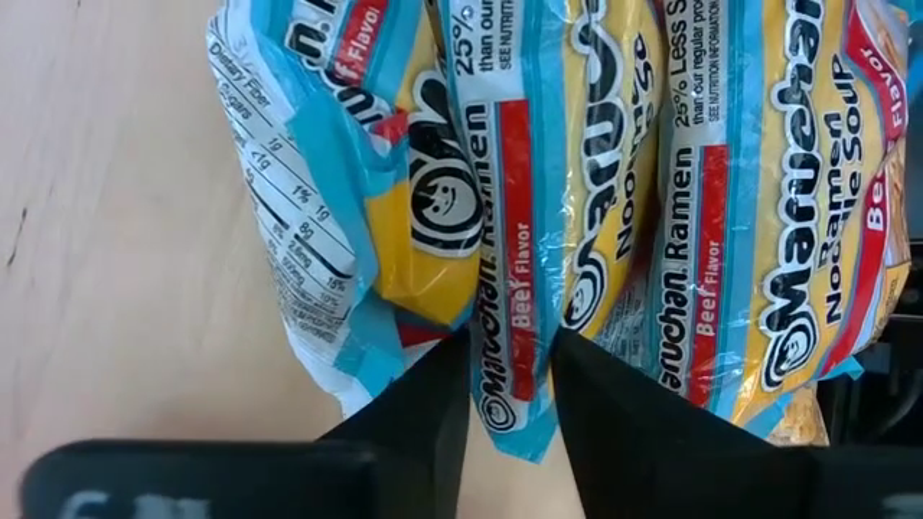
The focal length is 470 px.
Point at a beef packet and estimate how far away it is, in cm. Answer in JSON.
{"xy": [335, 94], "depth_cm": 7.5}
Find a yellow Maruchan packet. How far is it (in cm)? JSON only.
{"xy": [780, 271], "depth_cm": 11.0}
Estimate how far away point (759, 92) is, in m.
0.102
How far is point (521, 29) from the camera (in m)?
0.079
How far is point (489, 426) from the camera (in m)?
0.111
